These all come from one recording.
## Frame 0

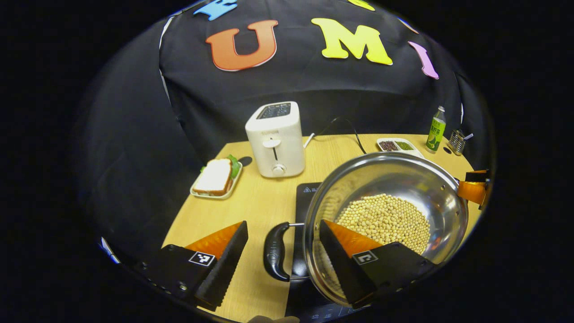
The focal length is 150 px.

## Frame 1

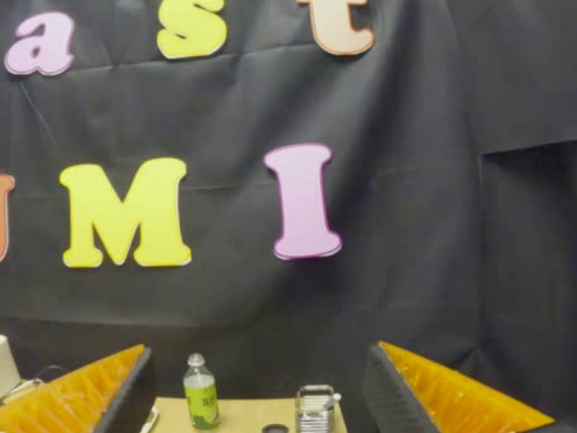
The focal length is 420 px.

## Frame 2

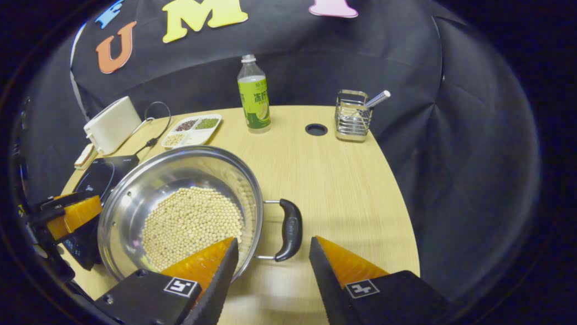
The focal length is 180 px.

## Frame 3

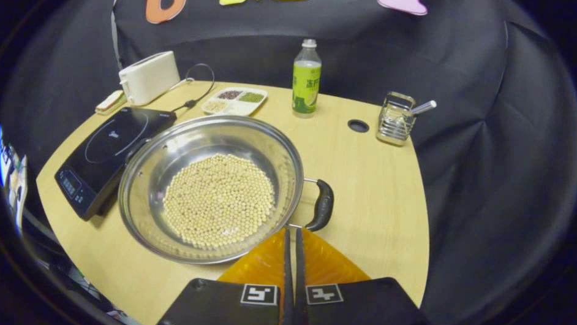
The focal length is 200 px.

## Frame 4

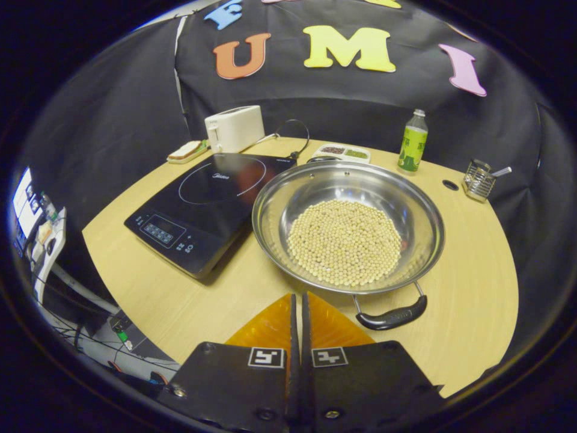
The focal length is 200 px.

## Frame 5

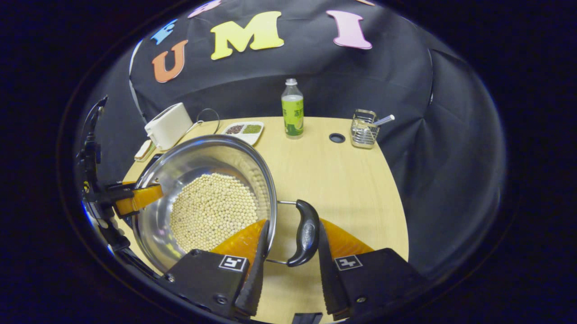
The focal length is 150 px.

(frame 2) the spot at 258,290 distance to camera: 17 centimeters
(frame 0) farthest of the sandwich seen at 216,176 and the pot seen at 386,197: The sandwich
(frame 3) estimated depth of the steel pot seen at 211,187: 28 centimeters
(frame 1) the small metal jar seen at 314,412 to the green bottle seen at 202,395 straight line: 22 centimeters
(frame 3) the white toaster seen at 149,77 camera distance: 48 centimeters
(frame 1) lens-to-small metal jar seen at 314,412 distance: 71 centimeters
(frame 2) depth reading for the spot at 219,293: 7 centimeters
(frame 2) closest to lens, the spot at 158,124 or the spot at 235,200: The spot at 235,200
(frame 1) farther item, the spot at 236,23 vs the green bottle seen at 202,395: The spot at 236,23
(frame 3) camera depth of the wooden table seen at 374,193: 31 centimeters
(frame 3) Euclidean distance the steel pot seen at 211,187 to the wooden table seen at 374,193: 27 centimeters
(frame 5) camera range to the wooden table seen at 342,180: 34 centimeters
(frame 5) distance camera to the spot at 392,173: 82 centimeters
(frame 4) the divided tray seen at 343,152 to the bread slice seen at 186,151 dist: 54 centimeters
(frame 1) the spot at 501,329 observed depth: 86 centimeters
